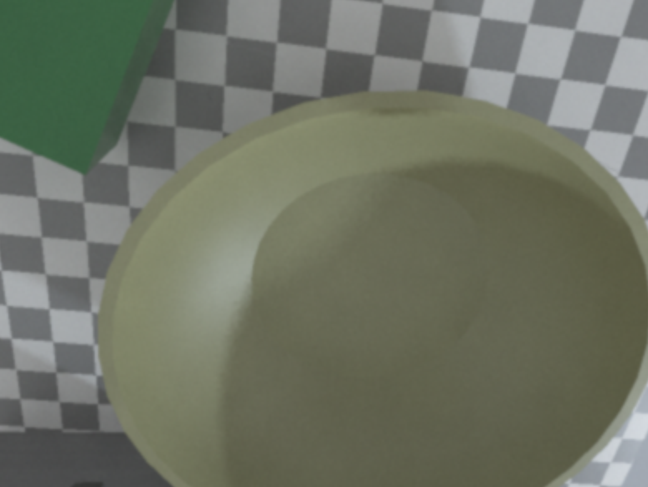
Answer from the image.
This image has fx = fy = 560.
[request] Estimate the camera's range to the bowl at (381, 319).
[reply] 15.9 cm.
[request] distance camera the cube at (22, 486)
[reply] 16.6 cm.
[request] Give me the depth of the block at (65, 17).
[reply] 10.5 cm.
